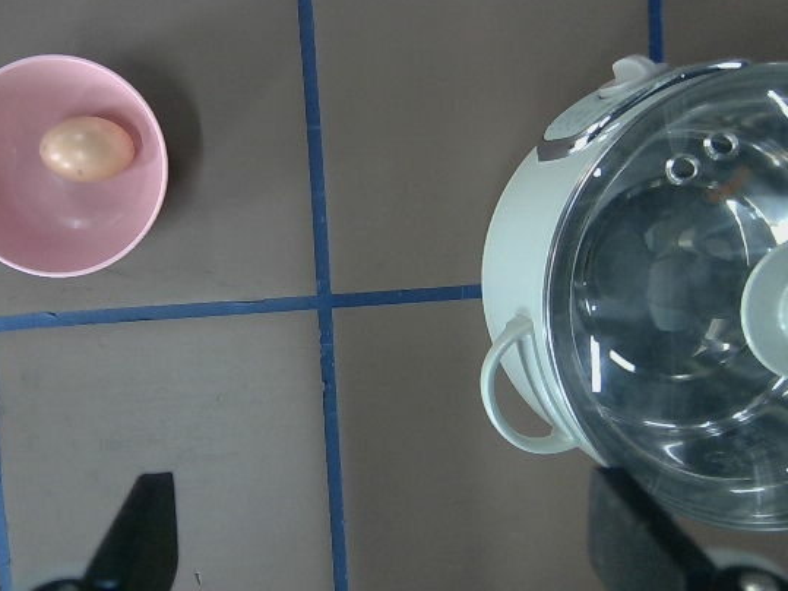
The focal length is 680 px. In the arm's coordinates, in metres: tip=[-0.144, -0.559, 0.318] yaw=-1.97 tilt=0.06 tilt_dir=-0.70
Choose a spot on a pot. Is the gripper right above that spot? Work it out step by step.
Pot: pixel (636, 255)
Going straight down, the gripper lands at: (334, 299)
Error right in the image ≈ 0.190 m
Error up in the image ≈ 0.033 m
Image right, in the arm's axes = (cos(yaw), sin(yaw)) = (cos(-1.97), sin(-1.97)) = (-0.389, -0.921)
Image up, in the arm's axes = (-sin(yaw), cos(yaw)) = (0.921, -0.389)
Move = error right × image right + error up × image up = 0.190 × (-0.389, -0.921) + 0.033 × (0.921, -0.389) = (-0.044, -0.188) m
Goal = tip + move = (-0.144, -0.559) + (-0.044, -0.188) = (-0.188, -0.747) m
Distance to move = √((-0.044)² + (-0.188)²) = 0.193 m
Lined up (within 0.02 m)? 0.193 ≥ 0.02, so no
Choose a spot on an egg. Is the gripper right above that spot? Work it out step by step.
Egg: pixel (84, 148)
Going straight down, the gripper lands at: (334, 299)
Error right in the image ≈ -0.159 m
Error up in the image ≈ 0.103 m
Image right, in the arm's axes = (cos(yaw), sin(yaw)) = (cos(-1.97), sin(-1.97)) = (-0.389, -0.921)
Image up, in the arm's axes = (-sin(yaw), cos(yaw)) = (0.921, -0.389)
Move = error right × image right + error up × image up = -0.159 × (-0.389, -0.921) + 0.103 × (0.921, -0.389) = (0.157, 0.106) m
Goal = tip + move = (-0.144, -0.559) + (0.157, 0.106) = (0.013, -0.453) m
Distance to move = √(0.157² + 0.106²) = 0.189 m
Lined up (within 0.02 m)? 0.189 ≥ 0.02, so no
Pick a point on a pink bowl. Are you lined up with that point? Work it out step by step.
Pink bowl: pixel (43, 224)
Going straight down, the gripper lands at: (334, 299)
Error right in the image ≈ -0.196 m
Error up in the image ≈ 0.055 m
Image right, in the arm's axes = (cos(yaw), sin(yaw)) = (cos(-1.97), sin(-1.97)) = (-0.389, -0.921)
Image up, in the arm's axes = (-sin(yaw), cos(yaw)) = (0.921, -0.389)
Move = error right × image right + error up × image up = -0.196 × (-0.389, -0.921) + 0.055 × (0.921, -0.389) = (0.127, 0.159) m
Goal = tip + move = (-0.144, -0.559) + (0.127, 0.159) = (-0.017, -0.400) m
Distance to move = √(0.127² + 0.159²) = 0.203 m
Lined up (within 0.02 m)? 0.203 ≥ 0.02, so no
